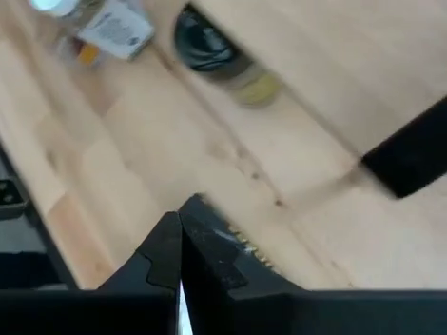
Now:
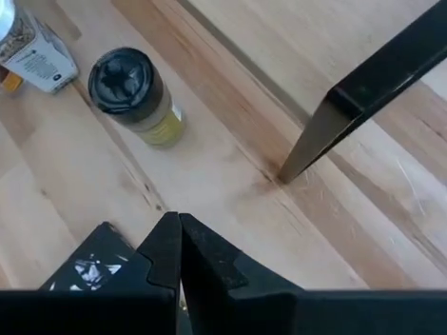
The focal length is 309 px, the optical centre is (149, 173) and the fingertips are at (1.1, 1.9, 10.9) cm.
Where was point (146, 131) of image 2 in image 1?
[241, 89]
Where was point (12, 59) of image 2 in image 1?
[86, 27]
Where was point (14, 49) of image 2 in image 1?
[88, 15]
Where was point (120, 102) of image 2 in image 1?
[209, 57]
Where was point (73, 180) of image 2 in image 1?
[159, 151]
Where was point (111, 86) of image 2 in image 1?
[196, 40]
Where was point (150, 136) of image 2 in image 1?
[245, 94]
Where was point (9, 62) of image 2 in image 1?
[84, 31]
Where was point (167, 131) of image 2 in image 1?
[263, 90]
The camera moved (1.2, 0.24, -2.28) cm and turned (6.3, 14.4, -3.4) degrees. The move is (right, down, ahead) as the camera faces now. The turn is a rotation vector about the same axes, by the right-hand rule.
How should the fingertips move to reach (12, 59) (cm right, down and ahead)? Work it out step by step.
Same point in image 1: (86, 27)
Lens distortion: small
Without the rotation = (86, 27) rotated by (-6.3, -14.4, 3.4) degrees = (13, 51)
Parallax in y = 51 - 59 = -8 px, too small to triangulate
Depth ≈ 25.7 cm
Right of the camera = (x - centre x) · depth / focal length = (12 - 149) · 25.7 / 309 = -11.4 cm
Down from the camera = (y - centre y) · depth / focal length = (59 - 173) · 25.7 / 309 = -9.5 cm
Offset = (right, down, depth) - fingertips = (-11.4, -9.5, 25.7) - (1.1, 1.9, 10.9) = (-12.5, -11.4, 14.8) cm
Between the fingers? no
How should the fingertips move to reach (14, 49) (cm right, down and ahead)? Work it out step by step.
Same point in image 1: (88, 15)
Lens distortion: small
Without the rotation = (88, 15) rotated by (-6.3, -14.4, 3.4) degrees = (16, 40)
Parallax in y = 40 - 49 = -9 px, too small to triangulate
Depth ≈ 24.8 cm
Right of the camera ≈ -11.0 cm
Down from the camera ≈ -10.1 cm
Offset = (right, down, depth) - fingertips = (-11.0, -10.1, 24.8) - (1.1, 1.9, 10.9) = (-12.1, -12.0, 13.9) cm
Between the fingers? no
